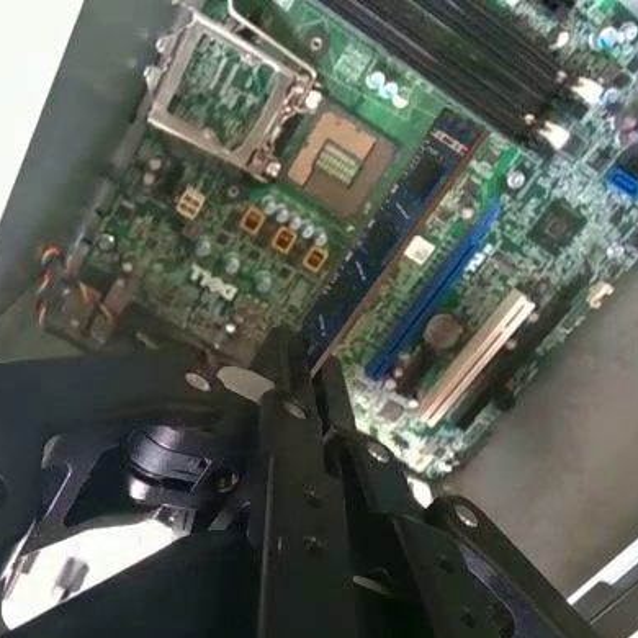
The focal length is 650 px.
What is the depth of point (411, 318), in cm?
33.8
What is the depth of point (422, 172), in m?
0.14
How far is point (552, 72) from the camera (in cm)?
28.4
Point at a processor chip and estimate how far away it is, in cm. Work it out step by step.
Location: (344, 159)
Opposite edges: (317, 202), (362, 124)
Size in the image = sqrt((362 - 317)^2 + (202 - 124)^2) = 90 px
Real size ≈ 4.1 cm
Distance from the camera = focal length * real size / size in the image = 650 * 4.1 / 90 = 29.6 cm
